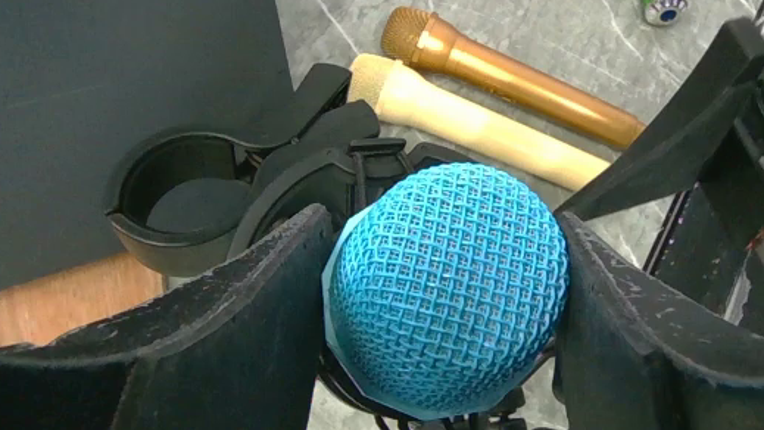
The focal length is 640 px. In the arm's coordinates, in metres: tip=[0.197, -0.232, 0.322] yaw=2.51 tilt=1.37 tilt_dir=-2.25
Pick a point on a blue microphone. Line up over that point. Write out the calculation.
Blue microphone: at (443, 280)
Going straight down, the gripper lands at: (444, 222)
Gap right in the picture: about -0.004 m
Gap up in the picture: about -0.022 m
Picture right, in the arm's axes = (cos(yaw), sin(yaw)) = (cos(2.51), sin(2.51)) = (-0.807, 0.590)
Picture up, in the arm's axes = (-sin(yaw), cos(yaw)) = (-0.590, -0.807)
Move = gap right * picture right + gap up * picture up = -0.004 * (-0.807, 0.590) + (-0.022) * (-0.590, -0.807) = (0.016, 0.015) m
New position = tip + move = (0.197, -0.232) + (0.016, 0.015) = (0.213, -0.217) m
Distance to move = sqrt(0.016^2 + 0.015^2) = 0.022 m
Already lined up (within 0.02 m)? 0.022 >= 0.02, so no
